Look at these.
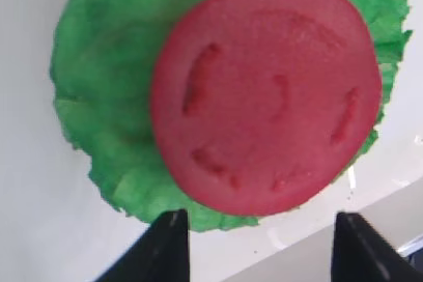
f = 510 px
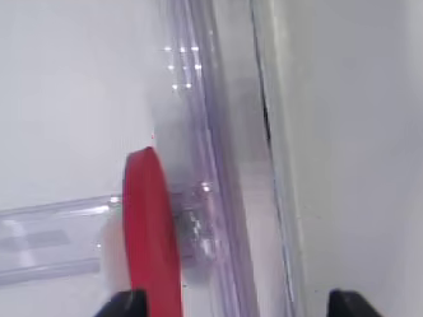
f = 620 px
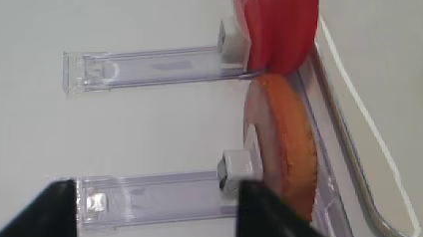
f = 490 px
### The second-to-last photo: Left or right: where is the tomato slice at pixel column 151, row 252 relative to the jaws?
Left.

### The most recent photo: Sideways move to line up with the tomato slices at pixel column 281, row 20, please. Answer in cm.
9.2 cm to the right.

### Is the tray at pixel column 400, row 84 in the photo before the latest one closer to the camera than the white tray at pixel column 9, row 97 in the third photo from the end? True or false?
False.

